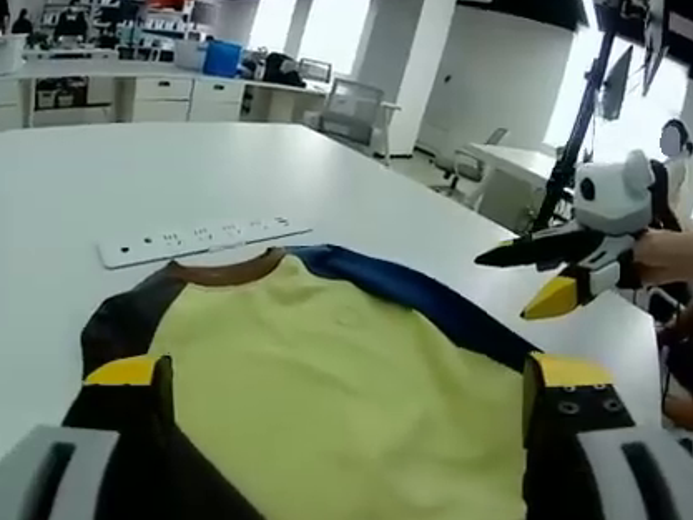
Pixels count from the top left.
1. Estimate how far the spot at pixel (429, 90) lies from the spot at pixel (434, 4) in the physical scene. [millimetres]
Close to 1189 millimetres.
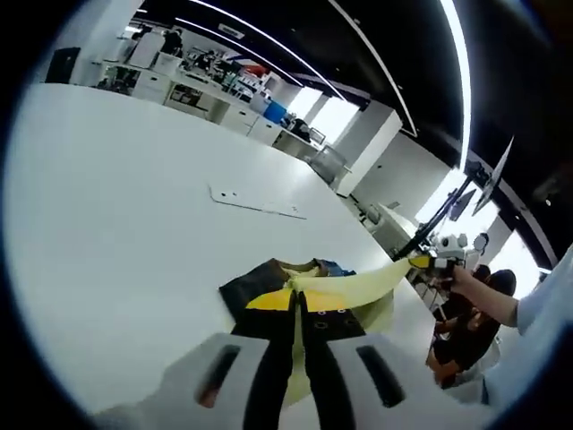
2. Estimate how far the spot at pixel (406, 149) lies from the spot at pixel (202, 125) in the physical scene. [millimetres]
Close to 5055 millimetres.
